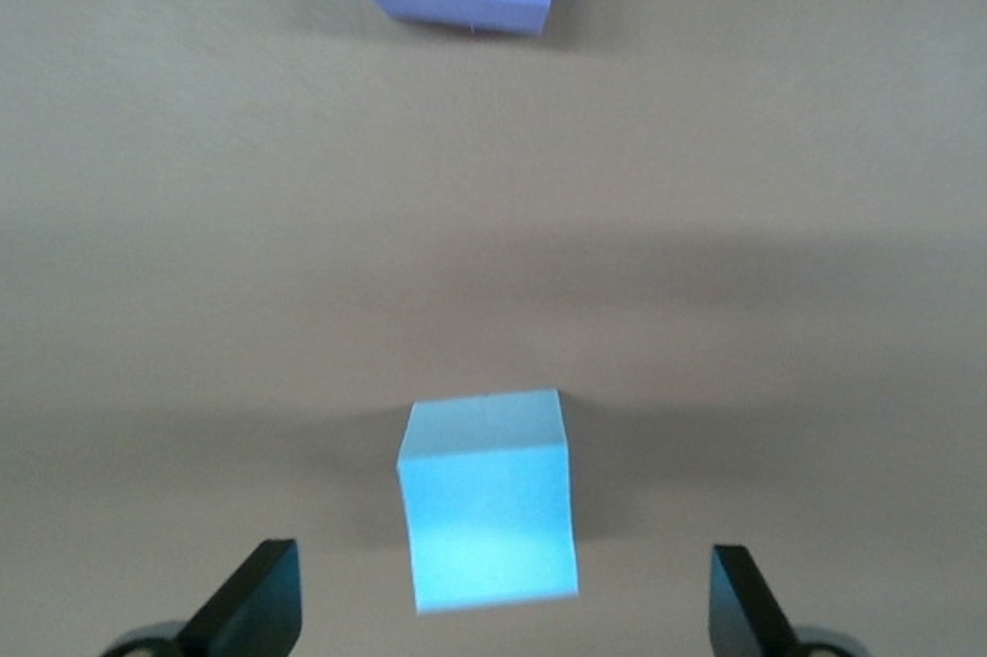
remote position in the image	Not in the image.
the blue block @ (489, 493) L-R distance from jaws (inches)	left: 0.5
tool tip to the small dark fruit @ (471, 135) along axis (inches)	Not visible.
